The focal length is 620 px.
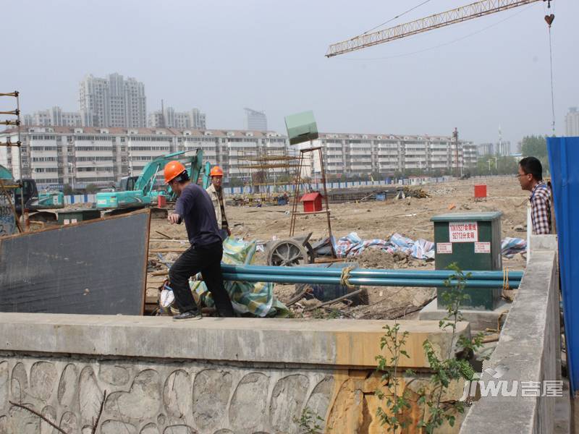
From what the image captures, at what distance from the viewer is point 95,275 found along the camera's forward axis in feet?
21.2

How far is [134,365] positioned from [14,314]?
1587 mm

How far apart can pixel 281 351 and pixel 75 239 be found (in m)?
3.11

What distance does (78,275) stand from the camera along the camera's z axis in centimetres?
656

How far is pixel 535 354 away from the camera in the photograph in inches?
113

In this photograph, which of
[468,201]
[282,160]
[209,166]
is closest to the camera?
[209,166]

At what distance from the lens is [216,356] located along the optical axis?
4762mm

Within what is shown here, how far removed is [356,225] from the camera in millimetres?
25562

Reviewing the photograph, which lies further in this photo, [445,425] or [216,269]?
[216,269]

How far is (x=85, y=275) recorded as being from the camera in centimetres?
652

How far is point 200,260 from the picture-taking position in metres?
5.78

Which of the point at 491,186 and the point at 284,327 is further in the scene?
the point at 491,186

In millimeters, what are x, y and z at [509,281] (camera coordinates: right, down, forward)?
(1856, 541, 5250)

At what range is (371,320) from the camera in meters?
4.88

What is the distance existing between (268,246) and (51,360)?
643cm

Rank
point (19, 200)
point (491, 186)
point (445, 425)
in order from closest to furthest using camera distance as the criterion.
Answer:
point (445, 425) → point (19, 200) → point (491, 186)

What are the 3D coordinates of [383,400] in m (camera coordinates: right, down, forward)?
(0.67, 1.30, 4.41)

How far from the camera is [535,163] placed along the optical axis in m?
6.19

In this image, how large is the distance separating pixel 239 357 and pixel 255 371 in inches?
6.6

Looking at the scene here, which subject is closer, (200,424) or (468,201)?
(200,424)

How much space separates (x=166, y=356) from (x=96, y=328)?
0.66 m

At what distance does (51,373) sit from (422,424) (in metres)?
3.23

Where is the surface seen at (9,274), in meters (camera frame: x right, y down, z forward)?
(-3.19, 0.66, 7.08)
